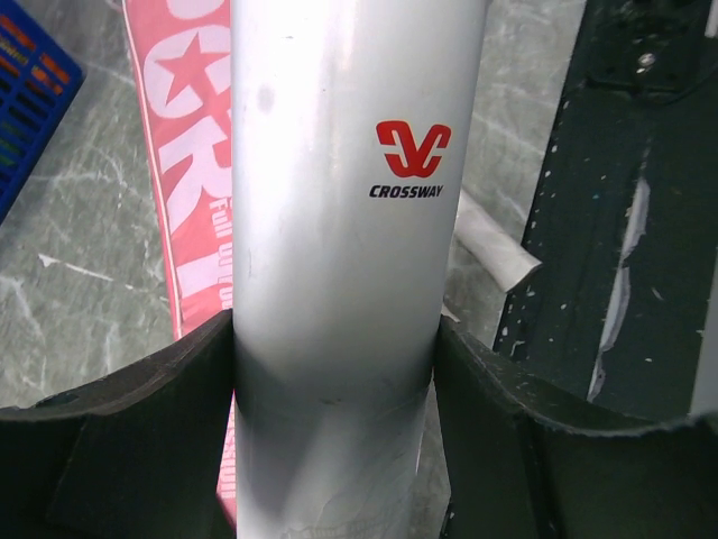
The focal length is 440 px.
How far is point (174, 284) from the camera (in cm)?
36.2
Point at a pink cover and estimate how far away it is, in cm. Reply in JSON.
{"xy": [181, 39], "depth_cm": 40.2}
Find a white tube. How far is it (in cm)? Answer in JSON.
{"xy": [352, 100], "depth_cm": 9.1}
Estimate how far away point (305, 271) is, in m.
0.10
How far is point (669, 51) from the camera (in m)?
0.32
